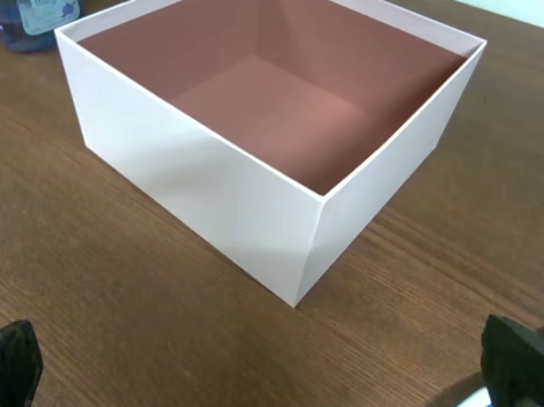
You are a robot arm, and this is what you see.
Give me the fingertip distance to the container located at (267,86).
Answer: around 318 millimetres
